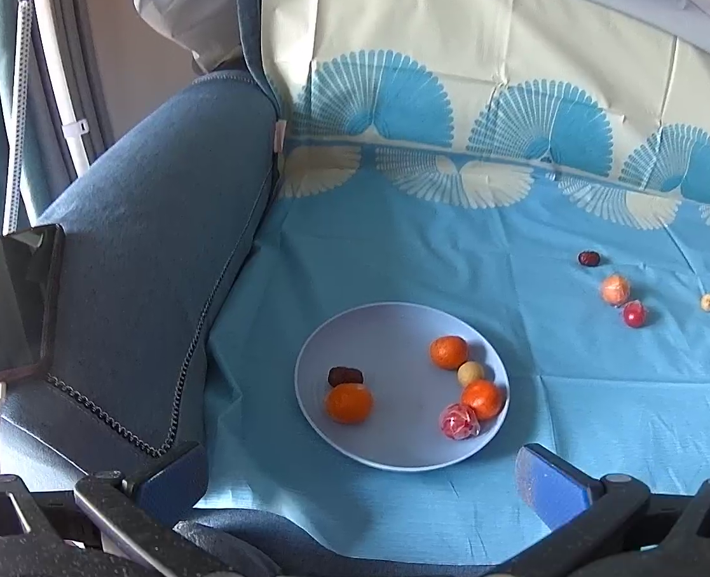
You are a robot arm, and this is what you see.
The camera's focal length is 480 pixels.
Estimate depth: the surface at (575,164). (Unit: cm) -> Around 75cm.
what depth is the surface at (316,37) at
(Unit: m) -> Looks like 0.68m.
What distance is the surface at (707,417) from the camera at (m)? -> About 0.40m.
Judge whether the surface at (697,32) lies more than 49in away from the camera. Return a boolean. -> False
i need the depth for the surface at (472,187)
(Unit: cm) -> It's about 74cm away.
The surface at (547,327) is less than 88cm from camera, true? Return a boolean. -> True
